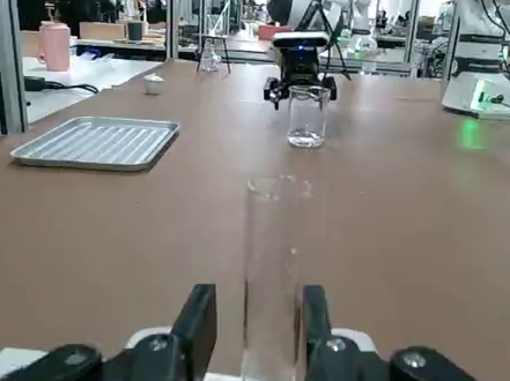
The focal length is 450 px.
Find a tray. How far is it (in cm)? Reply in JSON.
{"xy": [88, 142], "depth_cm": 72.0}
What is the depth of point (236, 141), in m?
0.800
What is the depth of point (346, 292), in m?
0.388
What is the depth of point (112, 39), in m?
2.554
